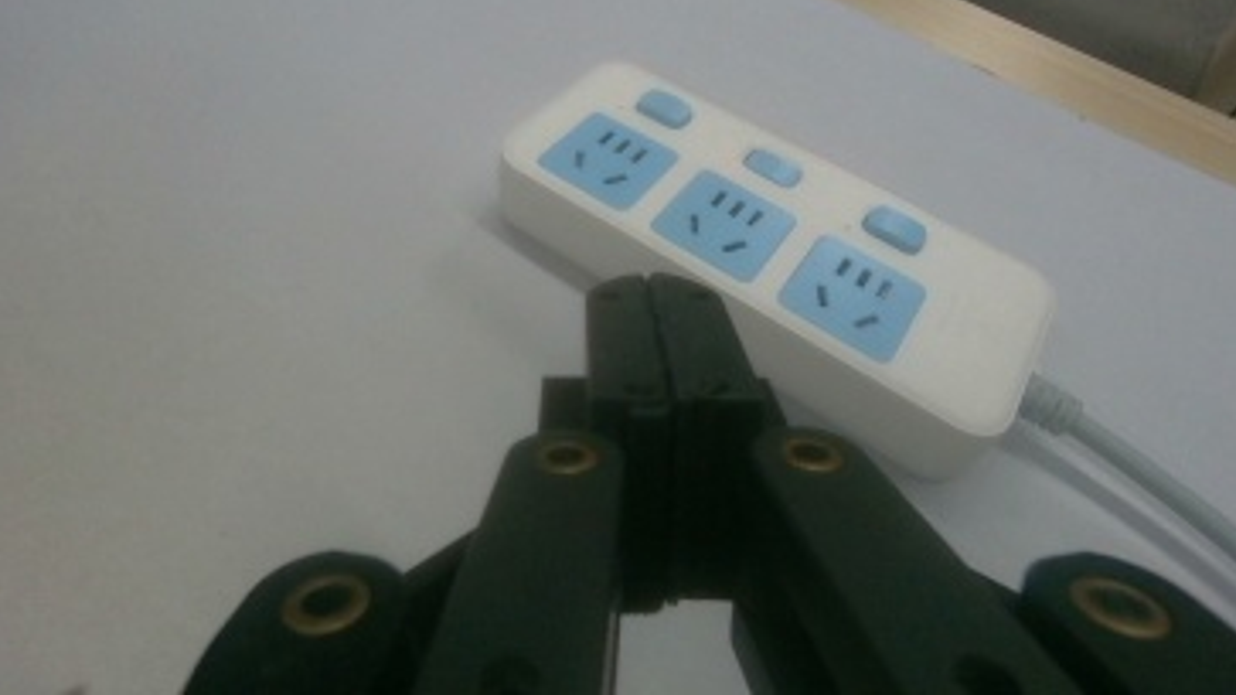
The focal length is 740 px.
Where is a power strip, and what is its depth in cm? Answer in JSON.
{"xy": [890, 315], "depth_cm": 20.5}
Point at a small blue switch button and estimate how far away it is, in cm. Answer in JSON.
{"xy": [890, 226], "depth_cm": 22.3}
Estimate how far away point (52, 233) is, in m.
0.233
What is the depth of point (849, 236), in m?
0.223
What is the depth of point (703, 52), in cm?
32.5
